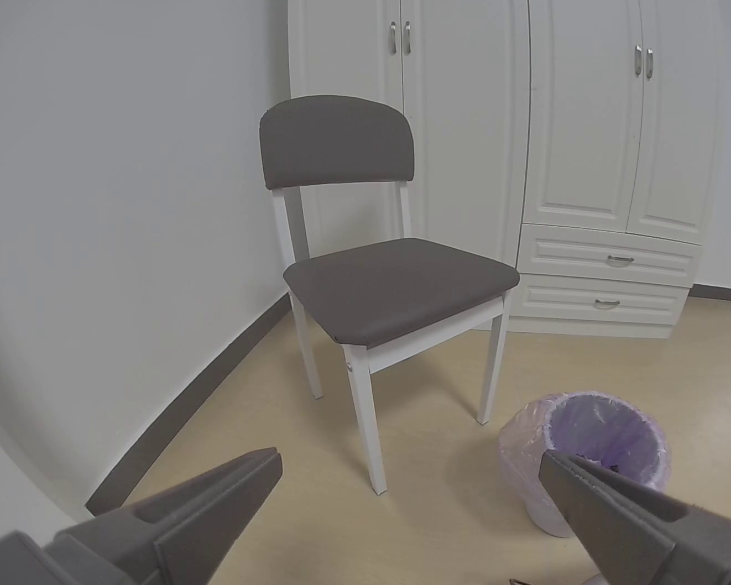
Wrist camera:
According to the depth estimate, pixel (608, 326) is 91 centimeters from the camera.
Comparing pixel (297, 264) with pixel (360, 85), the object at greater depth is pixel (360, 85).
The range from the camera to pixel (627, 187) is 70 centimeters.
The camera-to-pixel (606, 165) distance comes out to 70 centimeters.
